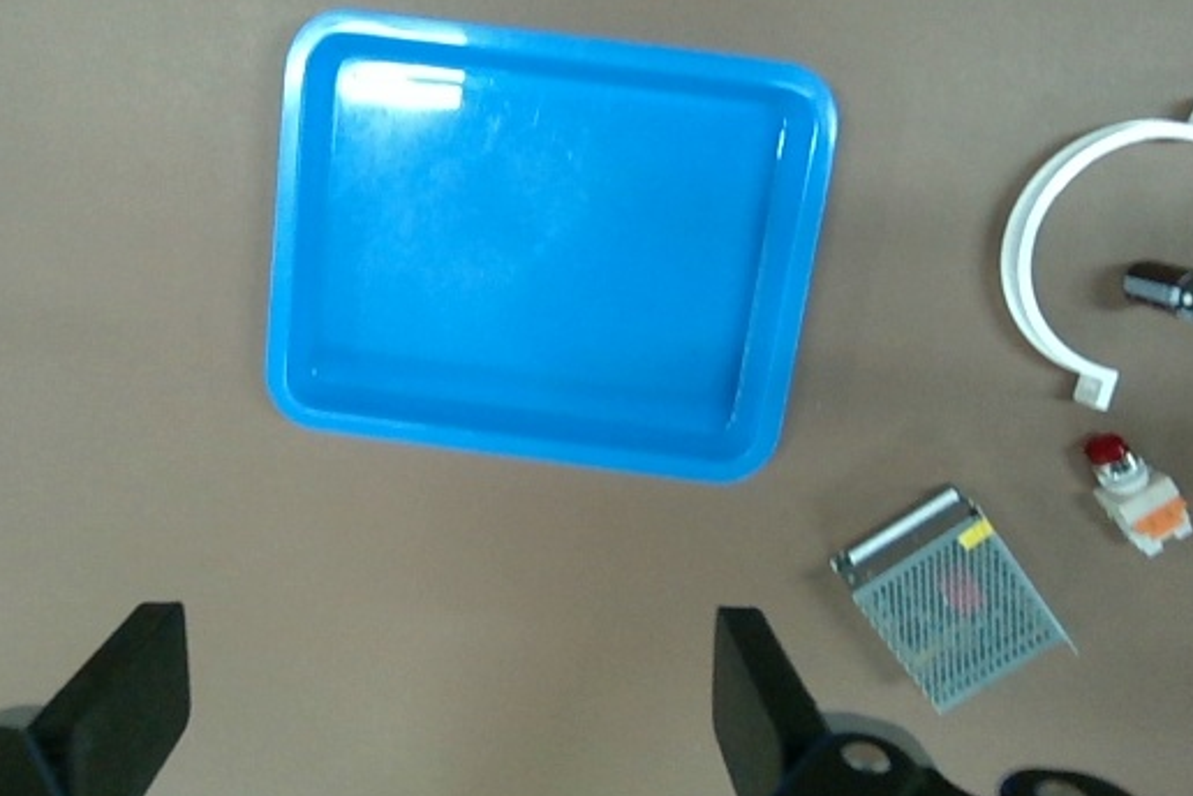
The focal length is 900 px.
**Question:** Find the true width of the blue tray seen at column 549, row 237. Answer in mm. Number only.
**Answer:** 334

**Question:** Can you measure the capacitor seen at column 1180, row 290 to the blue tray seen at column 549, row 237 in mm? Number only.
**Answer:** 378

